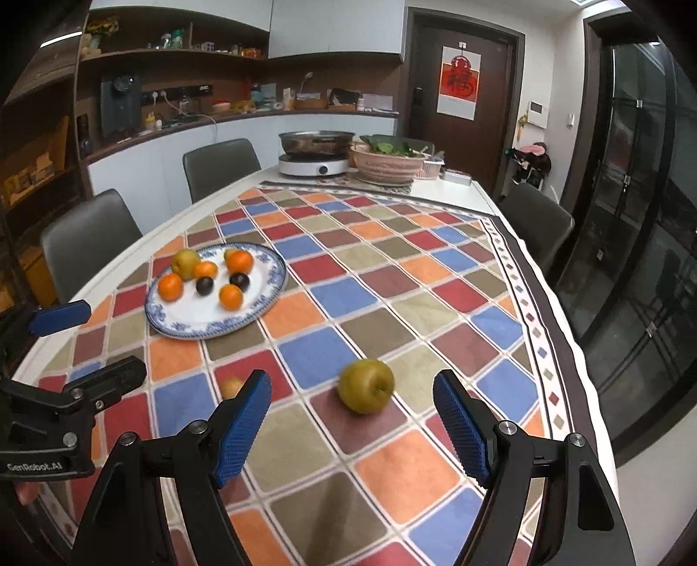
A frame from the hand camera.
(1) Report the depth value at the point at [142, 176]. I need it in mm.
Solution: 784
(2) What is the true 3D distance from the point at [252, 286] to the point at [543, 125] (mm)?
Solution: 2447
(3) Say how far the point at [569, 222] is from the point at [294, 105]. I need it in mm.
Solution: 2097
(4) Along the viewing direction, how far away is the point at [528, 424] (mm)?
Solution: 214
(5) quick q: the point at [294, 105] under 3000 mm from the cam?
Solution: yes
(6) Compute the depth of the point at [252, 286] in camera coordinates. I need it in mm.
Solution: 356
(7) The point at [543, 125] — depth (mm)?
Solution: 1417
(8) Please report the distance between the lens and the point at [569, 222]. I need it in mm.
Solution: 479
